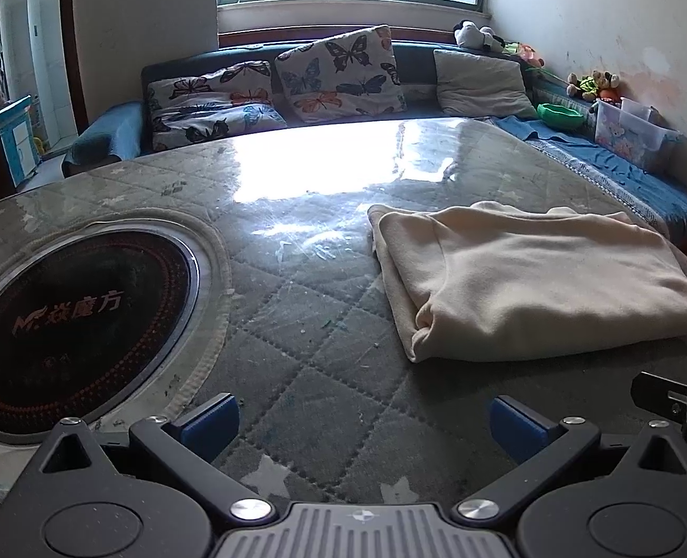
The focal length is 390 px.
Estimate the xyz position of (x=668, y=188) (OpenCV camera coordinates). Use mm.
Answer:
(1442, -437, 1263)

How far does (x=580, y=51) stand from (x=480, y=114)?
0.905 meters

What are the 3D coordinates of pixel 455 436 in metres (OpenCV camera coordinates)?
(0.055, 0.077, 0.175)

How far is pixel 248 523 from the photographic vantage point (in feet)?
0.188

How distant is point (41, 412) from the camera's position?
180 mm

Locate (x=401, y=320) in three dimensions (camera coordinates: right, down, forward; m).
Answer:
(0.034, 0.024, 0.226)

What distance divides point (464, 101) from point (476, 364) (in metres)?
2.053

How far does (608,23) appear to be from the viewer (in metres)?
1.486

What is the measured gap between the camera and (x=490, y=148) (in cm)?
51.2

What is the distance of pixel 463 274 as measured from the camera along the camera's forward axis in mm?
229

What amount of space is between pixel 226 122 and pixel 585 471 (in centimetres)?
169.7

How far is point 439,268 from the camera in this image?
0.797 ft

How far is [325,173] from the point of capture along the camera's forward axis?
1.377 feet

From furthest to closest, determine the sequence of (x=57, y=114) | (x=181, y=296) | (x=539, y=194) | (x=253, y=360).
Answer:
(x=57, y=114) > (x=539, y=194) > (x=181, y=296) > (x=253, y=360)

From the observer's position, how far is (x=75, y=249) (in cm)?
32.0

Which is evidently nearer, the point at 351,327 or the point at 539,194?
the point at 351,327

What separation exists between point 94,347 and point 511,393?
265 millimetres

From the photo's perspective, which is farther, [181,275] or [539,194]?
[539,194]

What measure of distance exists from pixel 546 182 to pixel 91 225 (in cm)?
52.8

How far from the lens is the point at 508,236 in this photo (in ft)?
0.937

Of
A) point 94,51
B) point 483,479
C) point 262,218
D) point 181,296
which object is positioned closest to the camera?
point 483,479

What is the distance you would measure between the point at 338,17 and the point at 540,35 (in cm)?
138.5
